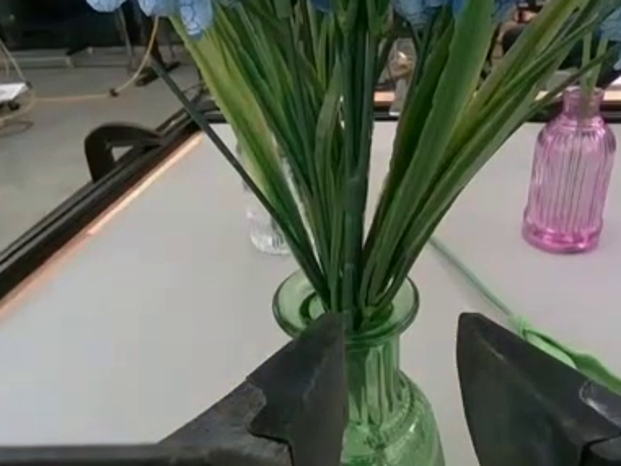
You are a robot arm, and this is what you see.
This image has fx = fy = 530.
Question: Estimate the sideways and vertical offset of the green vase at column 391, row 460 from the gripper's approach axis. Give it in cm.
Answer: Shift 0.4 cm right and 8.5 cm down.

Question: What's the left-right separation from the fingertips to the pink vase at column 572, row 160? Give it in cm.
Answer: About 16.0 cm right.

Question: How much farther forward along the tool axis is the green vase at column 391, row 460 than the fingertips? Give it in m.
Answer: Around 0.060 m to go.

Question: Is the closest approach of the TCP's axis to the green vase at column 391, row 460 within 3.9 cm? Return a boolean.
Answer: False

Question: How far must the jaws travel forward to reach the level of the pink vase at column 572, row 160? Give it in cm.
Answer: 31.1 cm forward.

